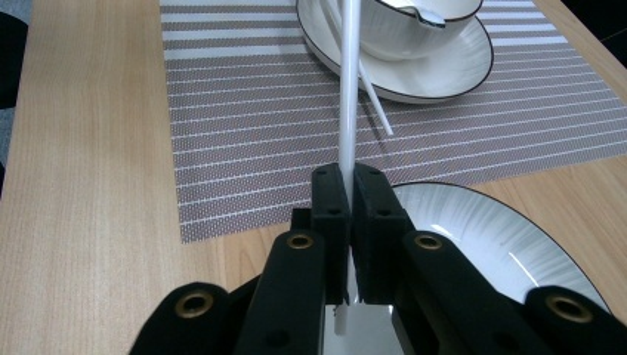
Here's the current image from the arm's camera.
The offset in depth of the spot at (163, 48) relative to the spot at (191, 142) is 4 centimetres.
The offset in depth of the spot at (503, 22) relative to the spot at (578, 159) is 9 centimetres.
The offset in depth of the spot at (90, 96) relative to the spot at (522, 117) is -8 centimetres.
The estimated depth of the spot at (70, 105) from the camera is 22 centimetres.
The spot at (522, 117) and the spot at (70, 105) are 37 centimetres apart.
